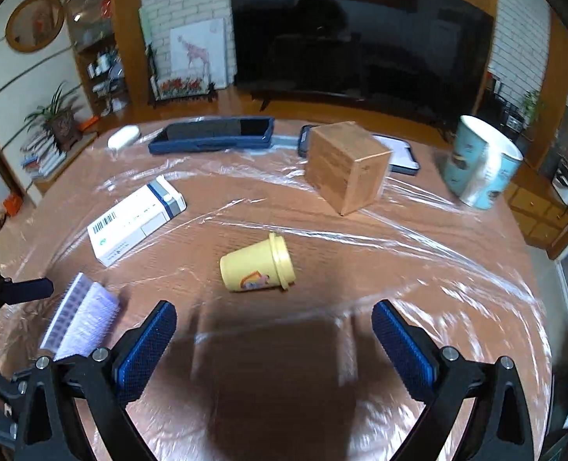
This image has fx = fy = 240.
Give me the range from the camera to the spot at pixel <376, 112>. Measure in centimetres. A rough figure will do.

approx. 106 cm

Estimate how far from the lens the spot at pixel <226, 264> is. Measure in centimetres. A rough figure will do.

approx. 14 cm

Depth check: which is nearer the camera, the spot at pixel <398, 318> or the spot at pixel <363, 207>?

the spot at pixel <398, 318>

